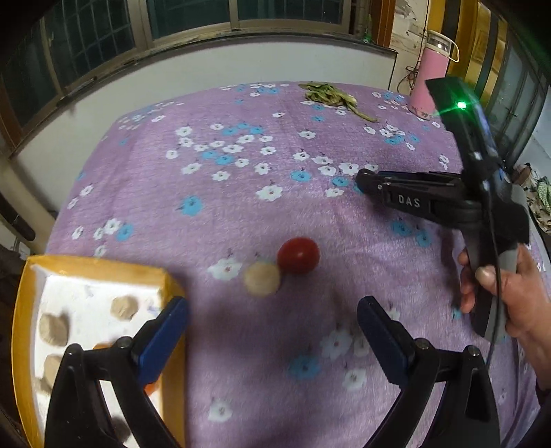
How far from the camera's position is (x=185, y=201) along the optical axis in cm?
21.6

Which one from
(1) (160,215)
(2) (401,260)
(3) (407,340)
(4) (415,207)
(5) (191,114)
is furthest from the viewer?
(5) (191,114)

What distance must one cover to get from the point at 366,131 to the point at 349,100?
0.090m

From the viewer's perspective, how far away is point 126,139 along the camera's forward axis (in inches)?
11.40

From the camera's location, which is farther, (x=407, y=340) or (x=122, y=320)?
(x=122, y=320)

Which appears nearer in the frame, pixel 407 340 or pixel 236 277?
pixel 407 340

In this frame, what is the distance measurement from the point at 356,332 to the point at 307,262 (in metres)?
0.069

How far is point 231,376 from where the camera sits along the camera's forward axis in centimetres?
12.9

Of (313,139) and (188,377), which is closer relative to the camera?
(188,377)

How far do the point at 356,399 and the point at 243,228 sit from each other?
0.178 meters

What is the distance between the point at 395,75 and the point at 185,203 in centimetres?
145.8

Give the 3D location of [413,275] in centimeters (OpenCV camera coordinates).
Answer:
(13.3, 3.6, 16.5)

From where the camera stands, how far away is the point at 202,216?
204 mm

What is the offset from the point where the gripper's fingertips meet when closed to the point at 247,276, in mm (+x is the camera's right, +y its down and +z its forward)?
(-19, -5, 28)

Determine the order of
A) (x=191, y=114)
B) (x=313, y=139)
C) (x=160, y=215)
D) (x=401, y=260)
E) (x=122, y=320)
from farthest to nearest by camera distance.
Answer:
(x=191, y=114)
(x=313, y=139)
(x=160, y=215)
(x=401, y=260)
(x=122, y=320)

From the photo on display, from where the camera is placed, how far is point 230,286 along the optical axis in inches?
6.58

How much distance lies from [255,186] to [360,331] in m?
0.175

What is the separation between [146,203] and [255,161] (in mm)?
140

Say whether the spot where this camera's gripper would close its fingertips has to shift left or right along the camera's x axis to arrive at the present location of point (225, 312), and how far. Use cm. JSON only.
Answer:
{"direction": "left", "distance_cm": 3.6}

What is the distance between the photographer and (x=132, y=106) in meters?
0.799

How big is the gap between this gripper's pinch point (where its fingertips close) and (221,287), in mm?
55

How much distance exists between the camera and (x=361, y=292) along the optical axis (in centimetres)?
16.0

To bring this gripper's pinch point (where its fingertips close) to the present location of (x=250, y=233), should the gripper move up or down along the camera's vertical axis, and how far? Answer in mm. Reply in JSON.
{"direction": "up", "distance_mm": 38}

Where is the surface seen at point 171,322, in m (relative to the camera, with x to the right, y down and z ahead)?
(-0.048, 0.040, 0.087)

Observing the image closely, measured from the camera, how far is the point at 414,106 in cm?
34.9

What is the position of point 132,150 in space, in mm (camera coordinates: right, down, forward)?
(-225, -140, 266)

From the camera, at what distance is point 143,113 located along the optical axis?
351 millimetres
